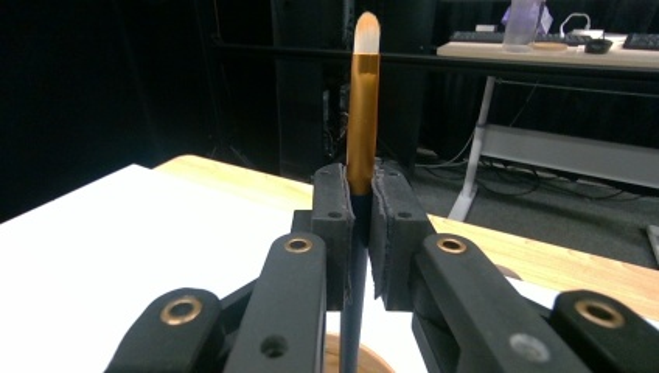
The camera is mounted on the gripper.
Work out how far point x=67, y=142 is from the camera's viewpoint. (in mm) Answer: 1056 millimetres
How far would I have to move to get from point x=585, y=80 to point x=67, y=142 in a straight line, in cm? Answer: 145.1 centimetres
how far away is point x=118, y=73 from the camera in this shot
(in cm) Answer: 115.0 centimetres
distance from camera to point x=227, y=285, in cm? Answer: 31.7 centimetres
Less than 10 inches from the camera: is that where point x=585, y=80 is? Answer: no
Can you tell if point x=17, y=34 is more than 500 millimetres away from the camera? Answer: yes
